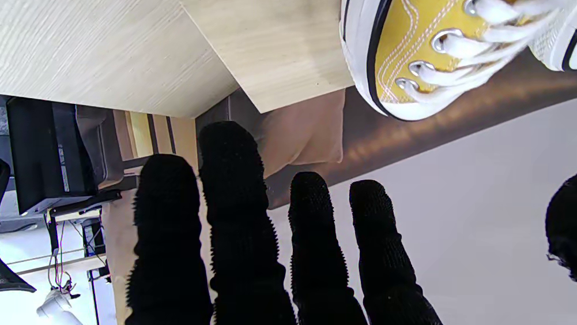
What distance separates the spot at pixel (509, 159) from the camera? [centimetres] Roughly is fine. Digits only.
28
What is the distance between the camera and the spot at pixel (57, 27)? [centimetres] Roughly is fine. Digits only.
31
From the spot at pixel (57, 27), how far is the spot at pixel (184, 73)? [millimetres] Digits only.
149
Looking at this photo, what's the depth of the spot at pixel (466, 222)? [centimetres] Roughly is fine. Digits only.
30
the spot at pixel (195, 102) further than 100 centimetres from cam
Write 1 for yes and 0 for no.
0
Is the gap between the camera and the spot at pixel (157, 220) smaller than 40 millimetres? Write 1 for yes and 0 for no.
0
